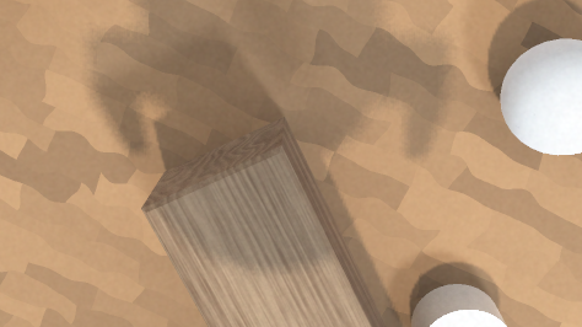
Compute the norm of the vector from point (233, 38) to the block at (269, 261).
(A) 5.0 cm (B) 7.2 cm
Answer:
(B)
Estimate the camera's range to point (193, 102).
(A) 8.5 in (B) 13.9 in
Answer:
(A)
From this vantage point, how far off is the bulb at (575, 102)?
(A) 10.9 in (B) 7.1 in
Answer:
(B)
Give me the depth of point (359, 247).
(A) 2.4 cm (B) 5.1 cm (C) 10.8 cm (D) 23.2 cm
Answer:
(D)
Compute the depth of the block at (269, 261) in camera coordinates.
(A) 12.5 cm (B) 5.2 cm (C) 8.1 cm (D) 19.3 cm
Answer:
(D)
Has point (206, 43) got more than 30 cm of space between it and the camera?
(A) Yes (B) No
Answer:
(B)
